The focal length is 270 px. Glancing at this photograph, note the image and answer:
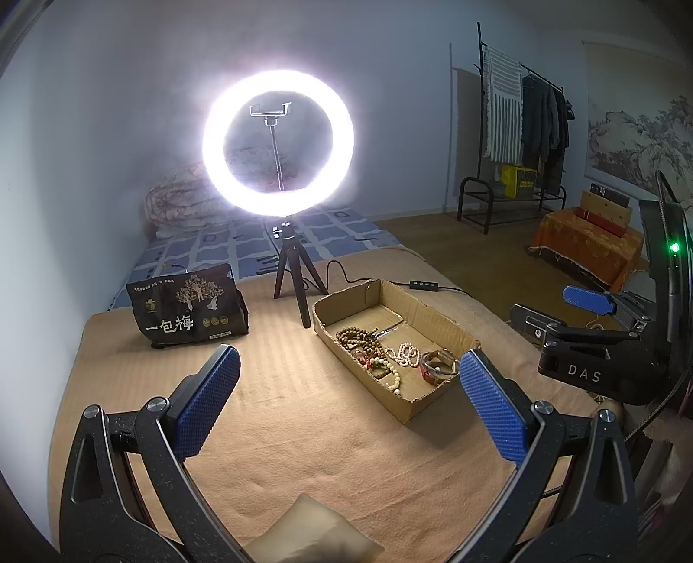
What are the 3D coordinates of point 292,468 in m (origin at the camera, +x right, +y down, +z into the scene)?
(-0.069, 0.247, 0.267)

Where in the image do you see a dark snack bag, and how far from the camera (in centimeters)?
[188, 310], 44.2 centimeters

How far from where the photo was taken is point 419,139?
182.1cm

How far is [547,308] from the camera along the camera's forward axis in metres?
1.003

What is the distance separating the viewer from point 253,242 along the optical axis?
0.928 meters

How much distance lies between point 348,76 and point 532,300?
5.656 feet

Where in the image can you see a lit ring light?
[278, 141]

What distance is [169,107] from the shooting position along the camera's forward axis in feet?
3.514

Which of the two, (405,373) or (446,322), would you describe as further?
(446,322)

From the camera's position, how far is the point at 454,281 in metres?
1.257

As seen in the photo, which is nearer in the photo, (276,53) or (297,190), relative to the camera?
(297,190)

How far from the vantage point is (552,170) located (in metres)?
1.775

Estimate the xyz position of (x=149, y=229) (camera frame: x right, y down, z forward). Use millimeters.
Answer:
(-918, -206, 979)

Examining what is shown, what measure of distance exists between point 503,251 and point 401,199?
886 mm

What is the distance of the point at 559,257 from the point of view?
1.275m

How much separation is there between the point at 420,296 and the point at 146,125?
1665mm

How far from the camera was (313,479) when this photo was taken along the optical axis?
25.4 cm

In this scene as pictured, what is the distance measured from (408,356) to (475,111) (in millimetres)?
2349
